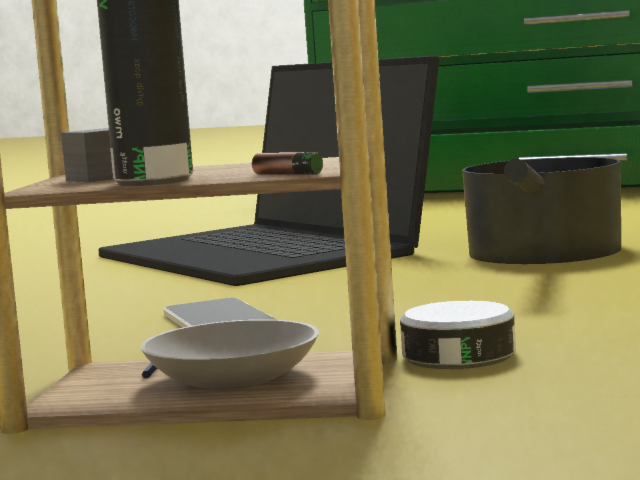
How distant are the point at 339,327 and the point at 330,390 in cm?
24.2

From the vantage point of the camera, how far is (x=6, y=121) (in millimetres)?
5009

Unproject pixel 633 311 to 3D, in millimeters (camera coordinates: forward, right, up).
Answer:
(1108, 263, -60)

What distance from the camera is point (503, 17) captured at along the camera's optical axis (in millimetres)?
2012

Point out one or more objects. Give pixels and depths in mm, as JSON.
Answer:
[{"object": "pot", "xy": [544, 210], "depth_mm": 1363}, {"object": "cube", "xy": [87, 155], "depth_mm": 913}]

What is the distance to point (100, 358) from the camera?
3.526ft

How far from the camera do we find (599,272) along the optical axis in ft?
4.266

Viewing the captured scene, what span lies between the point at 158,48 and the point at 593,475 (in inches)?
14.93

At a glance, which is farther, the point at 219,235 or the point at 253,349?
the point at 219,235

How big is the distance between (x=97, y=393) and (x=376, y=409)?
210 millimetres

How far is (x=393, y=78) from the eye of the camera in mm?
1546

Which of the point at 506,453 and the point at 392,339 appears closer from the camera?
the point at 506,453

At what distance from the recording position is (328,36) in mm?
2118

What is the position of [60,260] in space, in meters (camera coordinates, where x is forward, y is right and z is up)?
(1.008, -0.198, -0.016)

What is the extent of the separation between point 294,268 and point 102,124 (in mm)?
3570

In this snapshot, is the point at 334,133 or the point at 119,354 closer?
the point at 119,354

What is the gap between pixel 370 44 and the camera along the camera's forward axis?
95.9 cm

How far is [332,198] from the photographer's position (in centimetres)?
163.0
